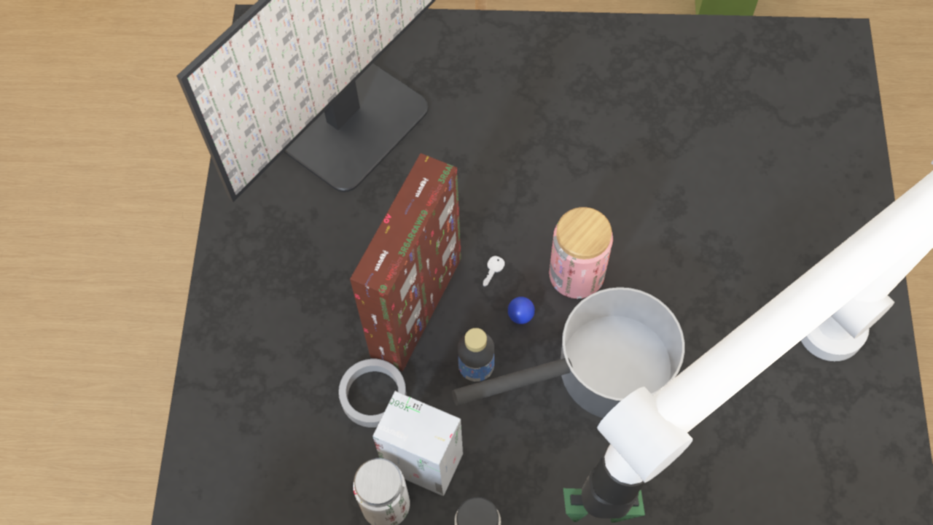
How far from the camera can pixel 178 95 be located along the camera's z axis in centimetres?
271.3

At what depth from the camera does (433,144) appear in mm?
1818

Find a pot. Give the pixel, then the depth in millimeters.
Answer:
[604, 352], 1653 millimeters

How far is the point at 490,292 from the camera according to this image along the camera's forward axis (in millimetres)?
1702

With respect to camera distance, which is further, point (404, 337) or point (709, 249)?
point (709, 249)

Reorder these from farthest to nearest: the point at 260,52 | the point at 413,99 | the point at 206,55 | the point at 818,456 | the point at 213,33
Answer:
the point at 213,33 > the point at 413,99 > the point at 818,456 > the point at 260,52 > the point at 206,55

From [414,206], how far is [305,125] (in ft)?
1.096

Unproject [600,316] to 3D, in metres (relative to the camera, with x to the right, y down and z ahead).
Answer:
(0.201, 0.080, 1.672)

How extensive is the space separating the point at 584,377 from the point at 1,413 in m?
1.380

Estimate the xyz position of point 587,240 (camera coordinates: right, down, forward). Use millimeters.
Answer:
(171, -30, 1573)

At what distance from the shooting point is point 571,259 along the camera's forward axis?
1581 millimetres

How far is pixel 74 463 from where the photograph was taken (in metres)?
2.321

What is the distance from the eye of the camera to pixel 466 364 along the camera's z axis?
5.154ft

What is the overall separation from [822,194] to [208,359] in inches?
38.79

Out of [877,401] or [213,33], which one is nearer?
[877,401]

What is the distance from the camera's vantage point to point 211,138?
4.945ft

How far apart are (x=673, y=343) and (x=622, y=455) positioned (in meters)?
0.381

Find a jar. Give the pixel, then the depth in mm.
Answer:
(381,492), 1440 mm

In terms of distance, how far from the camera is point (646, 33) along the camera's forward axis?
1.907m
